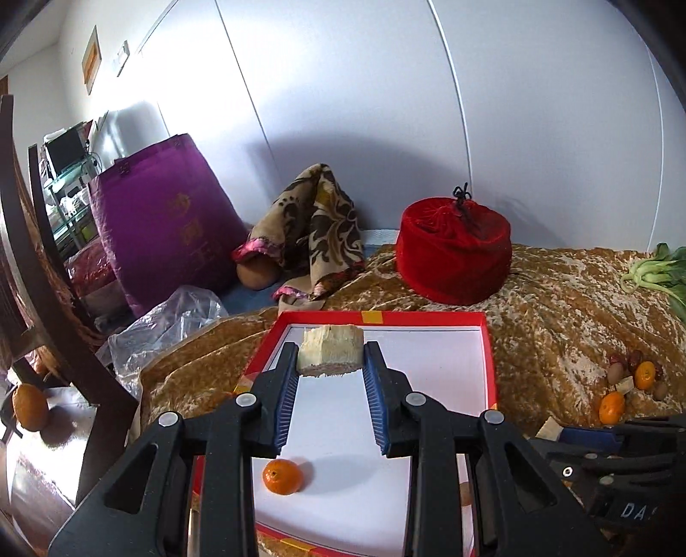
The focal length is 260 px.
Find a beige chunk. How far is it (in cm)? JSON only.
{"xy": [329, 348], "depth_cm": 10.0}
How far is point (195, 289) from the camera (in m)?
0.392
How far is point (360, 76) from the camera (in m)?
0.321
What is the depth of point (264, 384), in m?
0.083
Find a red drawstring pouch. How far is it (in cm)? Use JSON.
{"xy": [453, 248], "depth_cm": 28.1}
